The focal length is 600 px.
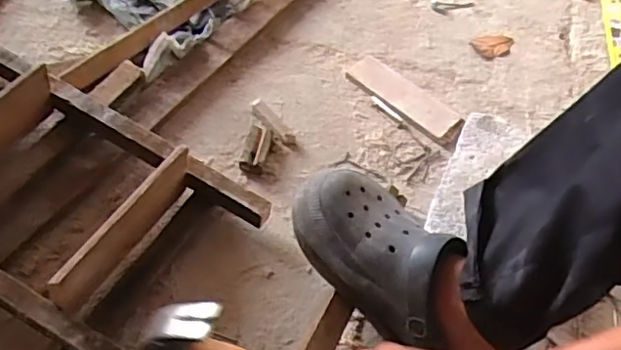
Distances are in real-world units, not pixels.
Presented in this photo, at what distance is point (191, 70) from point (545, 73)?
0.534 metres

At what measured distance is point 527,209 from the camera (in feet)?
1.721

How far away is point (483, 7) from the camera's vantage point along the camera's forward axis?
100.1 centimetres

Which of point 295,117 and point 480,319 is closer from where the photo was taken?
point 480,319

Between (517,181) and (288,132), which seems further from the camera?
(288,132)

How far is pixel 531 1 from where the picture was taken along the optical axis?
1.027 meters

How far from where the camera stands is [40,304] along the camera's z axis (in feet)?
1.899

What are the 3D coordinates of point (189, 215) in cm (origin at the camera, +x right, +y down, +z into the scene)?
(-14.2, 4.8, 70.3)

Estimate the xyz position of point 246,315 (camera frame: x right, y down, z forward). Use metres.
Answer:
(-0.069, 0.152, 0.646)

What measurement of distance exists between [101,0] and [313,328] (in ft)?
2.000

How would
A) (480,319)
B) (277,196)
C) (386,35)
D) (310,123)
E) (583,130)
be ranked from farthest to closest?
(386,35)
(310,123)
(277,196)
(480,319)
(583,130)

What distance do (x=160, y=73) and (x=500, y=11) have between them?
1.869 ft

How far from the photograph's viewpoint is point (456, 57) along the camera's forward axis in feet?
3.043

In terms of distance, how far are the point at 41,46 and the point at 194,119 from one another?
0.261 meters

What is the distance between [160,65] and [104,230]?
0.324 meters

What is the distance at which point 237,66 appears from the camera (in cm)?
86.7

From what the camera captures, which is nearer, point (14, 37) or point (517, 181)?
point (517, 181)

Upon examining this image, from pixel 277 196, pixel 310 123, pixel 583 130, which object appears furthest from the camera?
pixel 310 123

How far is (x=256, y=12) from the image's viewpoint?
908mm

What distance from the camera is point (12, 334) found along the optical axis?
61.4cm

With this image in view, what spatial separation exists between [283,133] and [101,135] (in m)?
0.229

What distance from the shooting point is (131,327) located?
0.630 metres

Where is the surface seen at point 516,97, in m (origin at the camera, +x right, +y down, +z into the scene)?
(0.301, -0.114, 0.875)
